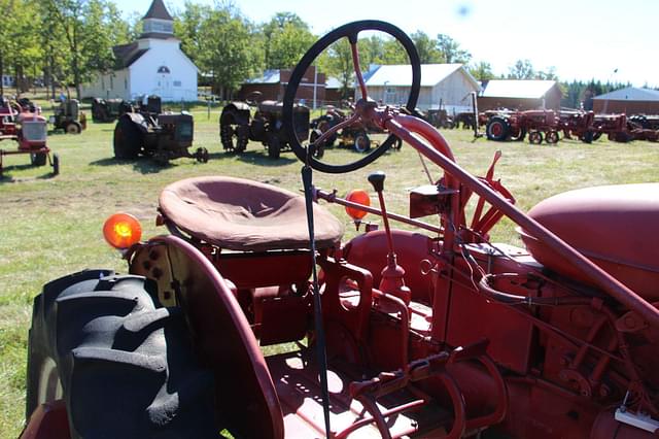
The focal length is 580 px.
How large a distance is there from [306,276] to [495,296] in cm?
123

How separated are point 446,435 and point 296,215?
4.12ft

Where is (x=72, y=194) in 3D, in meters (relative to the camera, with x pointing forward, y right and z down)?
(9.01, -4.02, -0.39)

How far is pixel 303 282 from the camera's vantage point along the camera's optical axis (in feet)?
9.39

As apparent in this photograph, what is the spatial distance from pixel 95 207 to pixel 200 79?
54.8 metres

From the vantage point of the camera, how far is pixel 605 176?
1243cm

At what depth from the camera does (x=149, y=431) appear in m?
1.61

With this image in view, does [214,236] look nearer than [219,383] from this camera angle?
No

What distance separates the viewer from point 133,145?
1284cm

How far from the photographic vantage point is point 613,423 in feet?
5.20

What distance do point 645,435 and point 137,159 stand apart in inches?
504

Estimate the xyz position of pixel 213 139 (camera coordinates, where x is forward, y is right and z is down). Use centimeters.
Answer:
(1917, -386, -266)

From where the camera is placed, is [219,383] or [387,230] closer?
[219,383]

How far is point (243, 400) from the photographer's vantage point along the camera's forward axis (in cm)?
191

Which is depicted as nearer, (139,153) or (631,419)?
(631,419)

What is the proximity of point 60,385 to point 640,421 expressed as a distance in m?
1.86

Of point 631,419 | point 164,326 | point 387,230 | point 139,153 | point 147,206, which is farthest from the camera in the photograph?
point 139,153

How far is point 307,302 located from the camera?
2861 mm

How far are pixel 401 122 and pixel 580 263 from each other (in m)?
0.90

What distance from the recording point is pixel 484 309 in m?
2.01

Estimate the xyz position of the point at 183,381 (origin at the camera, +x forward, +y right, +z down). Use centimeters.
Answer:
(174, -44, 49)

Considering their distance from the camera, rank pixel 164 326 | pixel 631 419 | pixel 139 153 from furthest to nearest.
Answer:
pixel 139 153
pixel 164 326
pixel 631 419

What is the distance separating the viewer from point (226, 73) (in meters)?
49.3
